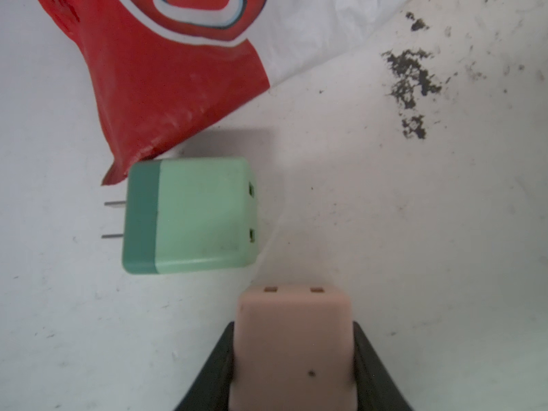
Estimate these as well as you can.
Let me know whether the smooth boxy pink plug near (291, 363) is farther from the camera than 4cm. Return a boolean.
True

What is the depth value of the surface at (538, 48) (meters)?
Looks like 0.104m.

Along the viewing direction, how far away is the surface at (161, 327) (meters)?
Somewhere near 0.109m.

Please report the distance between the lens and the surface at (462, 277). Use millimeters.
It's roughly 94mm from the lens.

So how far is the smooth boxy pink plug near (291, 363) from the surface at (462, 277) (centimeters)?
8.1cm

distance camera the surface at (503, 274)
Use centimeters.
Somewhere near 9.2cm.

